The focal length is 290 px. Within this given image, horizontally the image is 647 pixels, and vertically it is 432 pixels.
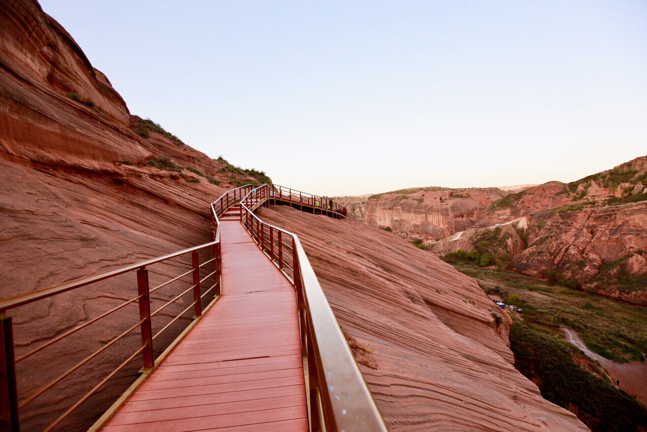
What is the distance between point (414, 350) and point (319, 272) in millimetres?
3022

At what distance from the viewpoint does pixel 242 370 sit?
2.45 m

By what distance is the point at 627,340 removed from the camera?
67.1 ft

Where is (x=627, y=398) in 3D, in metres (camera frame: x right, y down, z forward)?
(14.40, 8.62, 13.62)

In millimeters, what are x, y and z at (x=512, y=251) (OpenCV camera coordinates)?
(28717, 5466, 43781)

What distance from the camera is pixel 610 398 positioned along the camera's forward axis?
1350 centimetres

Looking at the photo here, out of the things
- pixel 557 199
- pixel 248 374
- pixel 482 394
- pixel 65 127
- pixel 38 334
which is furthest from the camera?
pixel 557 199

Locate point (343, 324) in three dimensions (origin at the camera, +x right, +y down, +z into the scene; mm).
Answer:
(345, 1839, 4863)

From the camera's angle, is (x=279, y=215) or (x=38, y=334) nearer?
(x=38, y=334)

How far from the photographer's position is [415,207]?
212 ft

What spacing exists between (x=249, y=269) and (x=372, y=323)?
2652mm

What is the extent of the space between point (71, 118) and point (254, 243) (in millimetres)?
7456

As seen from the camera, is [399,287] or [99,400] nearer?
[99,400]

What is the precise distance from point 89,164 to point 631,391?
2717cm

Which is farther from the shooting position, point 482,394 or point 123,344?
point 482,394

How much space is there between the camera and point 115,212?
7.76 meters

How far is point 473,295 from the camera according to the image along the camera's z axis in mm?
12594

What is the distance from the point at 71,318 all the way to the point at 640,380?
26.6 meters

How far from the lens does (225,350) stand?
2795mm

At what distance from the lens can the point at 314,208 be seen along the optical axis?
800 inches

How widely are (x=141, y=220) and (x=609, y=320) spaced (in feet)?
111

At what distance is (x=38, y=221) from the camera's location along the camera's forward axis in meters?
4.88

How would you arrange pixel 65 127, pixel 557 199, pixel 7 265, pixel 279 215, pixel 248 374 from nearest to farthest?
pixel 248 374 → pixel 7 265 → pixel 65 127 → pixel 279 215 → pixel 557 199
